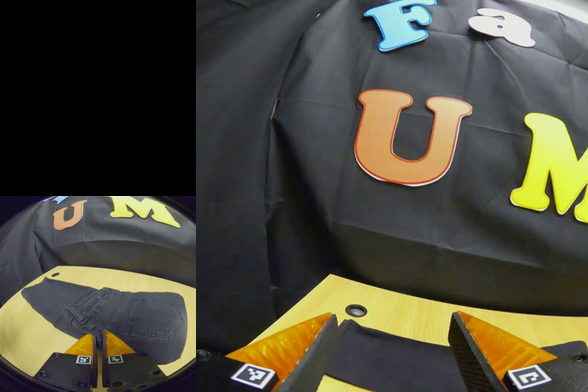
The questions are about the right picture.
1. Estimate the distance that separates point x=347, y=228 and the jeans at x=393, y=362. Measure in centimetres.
42.0
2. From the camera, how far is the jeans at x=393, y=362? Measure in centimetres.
32.6
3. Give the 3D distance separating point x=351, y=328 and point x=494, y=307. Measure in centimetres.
41.8
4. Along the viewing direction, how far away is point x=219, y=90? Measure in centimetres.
50.0
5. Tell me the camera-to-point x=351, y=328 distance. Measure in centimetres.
41.4
